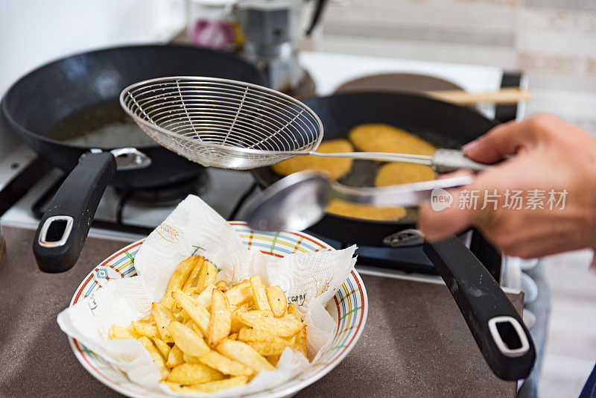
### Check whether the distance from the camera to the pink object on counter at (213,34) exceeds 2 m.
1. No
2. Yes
1. No

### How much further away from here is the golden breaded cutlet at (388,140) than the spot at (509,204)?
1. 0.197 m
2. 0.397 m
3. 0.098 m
2. 0.397 m

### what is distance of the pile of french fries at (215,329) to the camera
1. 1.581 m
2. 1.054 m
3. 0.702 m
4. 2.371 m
3. 0.702 m

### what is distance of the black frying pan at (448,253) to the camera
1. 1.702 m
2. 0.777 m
2. 0.777 m

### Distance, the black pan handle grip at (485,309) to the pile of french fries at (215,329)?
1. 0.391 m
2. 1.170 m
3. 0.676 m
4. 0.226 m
4. 0.226 m

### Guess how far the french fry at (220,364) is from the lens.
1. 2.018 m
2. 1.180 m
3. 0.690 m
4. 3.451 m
3. 0.690 m

